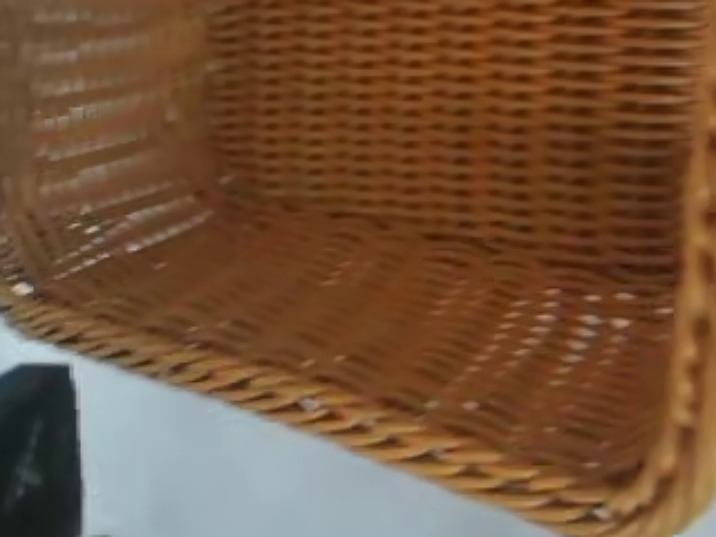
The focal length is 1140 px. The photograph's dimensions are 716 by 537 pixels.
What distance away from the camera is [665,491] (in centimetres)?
23.2

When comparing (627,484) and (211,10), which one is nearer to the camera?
(627,484)

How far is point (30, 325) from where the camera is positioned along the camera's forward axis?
0.395 meters

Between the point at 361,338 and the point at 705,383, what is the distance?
13.1 cm

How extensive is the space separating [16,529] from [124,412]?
0.401 meters

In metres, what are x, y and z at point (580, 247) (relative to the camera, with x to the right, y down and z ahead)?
(0.067, -0.006, 0.342)

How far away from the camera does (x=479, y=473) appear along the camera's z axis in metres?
0.278

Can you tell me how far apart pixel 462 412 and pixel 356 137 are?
0.127m

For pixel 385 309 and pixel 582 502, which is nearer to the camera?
pixel 582 502

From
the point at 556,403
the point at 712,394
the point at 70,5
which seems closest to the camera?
the point at 712,394

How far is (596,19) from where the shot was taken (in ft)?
1.062

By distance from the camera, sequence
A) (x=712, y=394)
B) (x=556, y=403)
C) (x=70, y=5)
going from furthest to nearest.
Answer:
(x=70, y=5) > (x=556, y=403) > (x=712, y=394)

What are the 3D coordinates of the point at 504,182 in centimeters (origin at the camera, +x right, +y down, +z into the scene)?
(4.5, -2.6, 35.3)

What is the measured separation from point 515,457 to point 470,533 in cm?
12.6

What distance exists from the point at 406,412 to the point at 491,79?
0.111 meters

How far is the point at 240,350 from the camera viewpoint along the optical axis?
343 mm

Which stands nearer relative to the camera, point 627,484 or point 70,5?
point 627,484

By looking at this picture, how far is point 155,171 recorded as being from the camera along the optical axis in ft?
1.427

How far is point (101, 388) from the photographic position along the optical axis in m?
0.515

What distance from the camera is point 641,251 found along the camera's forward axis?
1.077 feet

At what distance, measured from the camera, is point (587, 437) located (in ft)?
0.908

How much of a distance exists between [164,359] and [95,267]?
75 mm

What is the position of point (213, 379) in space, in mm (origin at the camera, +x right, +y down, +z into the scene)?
(-40, 31, 340)
